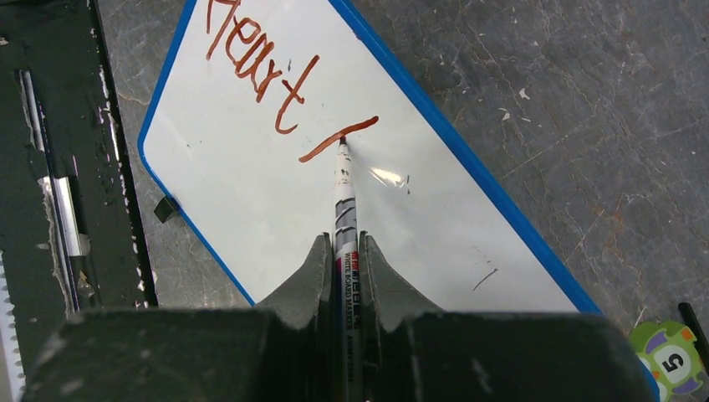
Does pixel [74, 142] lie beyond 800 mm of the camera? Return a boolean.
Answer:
false
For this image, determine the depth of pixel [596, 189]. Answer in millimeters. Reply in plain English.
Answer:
The estimated depth of pixel [596, 189] from the camera is 310 mm.
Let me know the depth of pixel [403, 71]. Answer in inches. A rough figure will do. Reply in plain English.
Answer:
The estimated depth of pixel [403, 71] from the camera is 6 in.
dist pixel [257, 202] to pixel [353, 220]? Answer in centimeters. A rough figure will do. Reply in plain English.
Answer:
Straight-line distance, pixel [257, 202] to pixel [353, 220]: 11 cm.
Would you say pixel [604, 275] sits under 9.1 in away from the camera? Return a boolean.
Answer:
false
